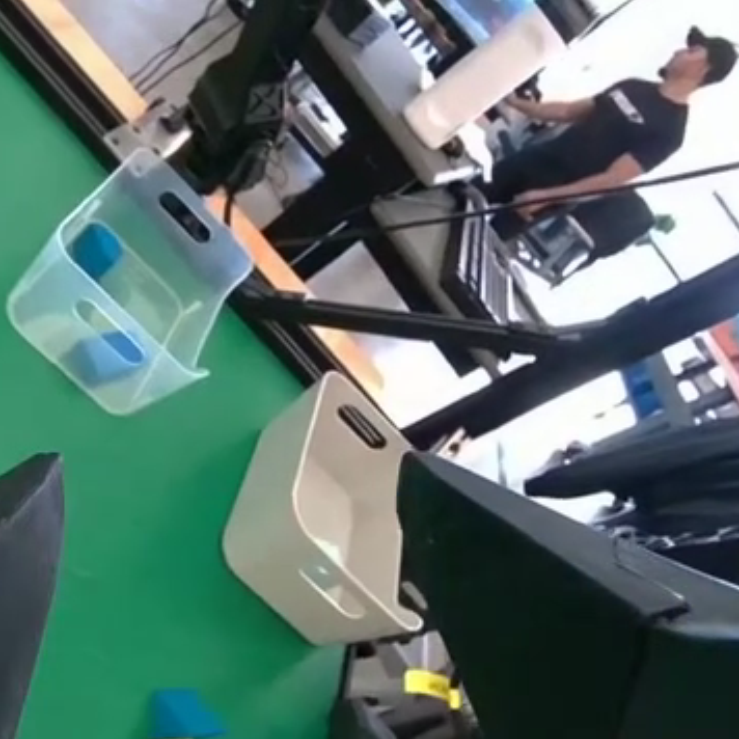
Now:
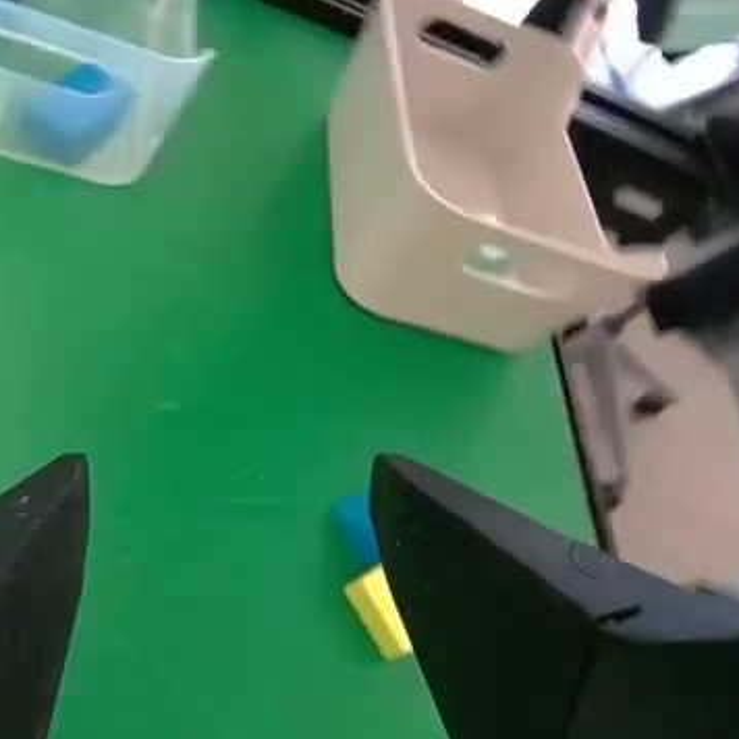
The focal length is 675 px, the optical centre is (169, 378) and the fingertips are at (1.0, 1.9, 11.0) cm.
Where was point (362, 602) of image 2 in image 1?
out of view
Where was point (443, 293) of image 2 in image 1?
[283, 583]
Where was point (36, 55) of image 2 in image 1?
[105, 323]
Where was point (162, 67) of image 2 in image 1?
[173, 366]
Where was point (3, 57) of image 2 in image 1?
[86, 314]
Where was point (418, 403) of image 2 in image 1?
[239, 650]
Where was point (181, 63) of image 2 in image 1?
[186, 372]
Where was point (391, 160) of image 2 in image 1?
[284, 484]
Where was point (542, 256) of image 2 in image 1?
[351, 588]
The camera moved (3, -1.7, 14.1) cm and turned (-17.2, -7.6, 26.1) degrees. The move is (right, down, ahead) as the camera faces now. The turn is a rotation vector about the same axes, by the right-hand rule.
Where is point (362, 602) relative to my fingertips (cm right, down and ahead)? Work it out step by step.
In image 1: out of view, so can't triangulate
Depth ~ 26.4 cm
Right of the camera = (x - centre x) * depth / focal length = (362 - 169) * 26.4 / 675 = 7.5 cm
Down from the camera = (y - centre y) * depth / focal length = (602 - 378) * 26.4 / 675 = 8.8 cm
From the fingertips = (right, down, depth) - fingertips = (7.5, 8.8, 26.4) - (1.0, 1.9, 11.0) = (6.5, 6.9, 15.4) cm
Between the fingers? no
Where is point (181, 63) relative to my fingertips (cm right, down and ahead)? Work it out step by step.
In image 1: (186, 372)
Lens distortion: small
With the camera's turn undone = (186, 372) rotated by (17.2, 7.6, -26.1) degrees = (225, 140)
Disparity in y = 140 - 63 = 77 px
Pixels from centre = 140 - 378 = -238 px
Depth = (focal length * move down - pixels from centre * move ahead) / disparity = (675 * (-1.7) - (-238) * 14.1) / 77 = (-1147.5 - (-3355.8)) / 77 = 2208.3 / 77 = 28.7 cm
Right of the camera = (x - centre x) * depth / focal length = (181 - 169) * 28.7 / 675 = 0.5 cm
Down from the camera = (y - centre y) * depth / focal length = (63 - 378) * 28.7 / 675 = -13.4 cm
From the fingertips = (right, down, depth) - fingertips = (0.5, -13.4, 28.7) - (1.0, 1.9, 11.0) = (-0.5, -15.3, 17.7) cm
Between the fingers? no
